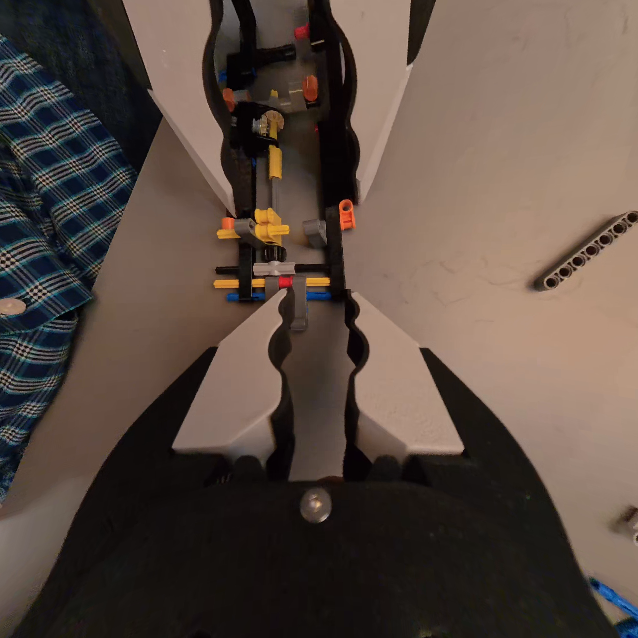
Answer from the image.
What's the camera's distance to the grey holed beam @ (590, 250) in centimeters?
About 13.7 cm.

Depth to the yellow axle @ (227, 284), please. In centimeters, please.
About 15.9 cm.

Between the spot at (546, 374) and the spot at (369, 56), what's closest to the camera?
The spot at (369, 56).

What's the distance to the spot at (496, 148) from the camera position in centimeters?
About 14.9 cm.

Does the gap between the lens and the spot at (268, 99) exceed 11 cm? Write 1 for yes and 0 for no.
1

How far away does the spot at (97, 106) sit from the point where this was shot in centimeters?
About 20.1 cm.

